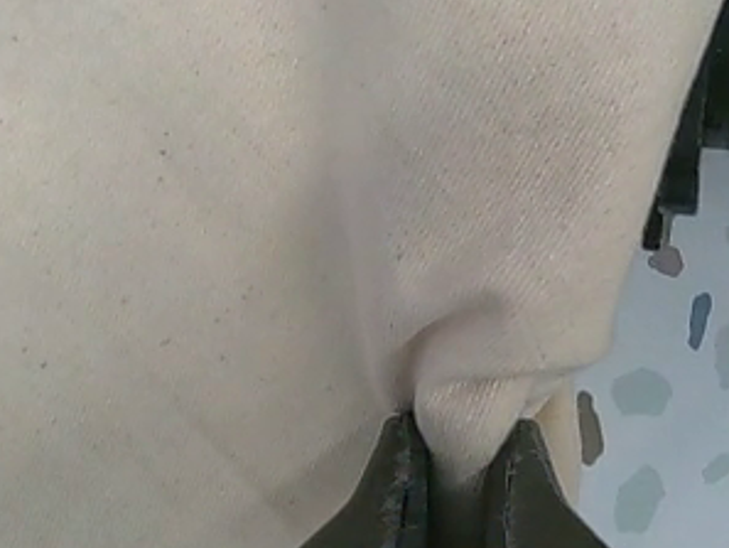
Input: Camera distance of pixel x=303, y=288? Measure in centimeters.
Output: About 19.3 cm
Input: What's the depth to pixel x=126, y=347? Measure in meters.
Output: About 0.199 m
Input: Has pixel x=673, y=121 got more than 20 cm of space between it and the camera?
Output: No
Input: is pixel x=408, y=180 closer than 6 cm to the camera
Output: No
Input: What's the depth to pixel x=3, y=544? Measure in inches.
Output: About 8.1 in
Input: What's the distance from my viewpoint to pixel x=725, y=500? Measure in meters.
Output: About 0.268 m
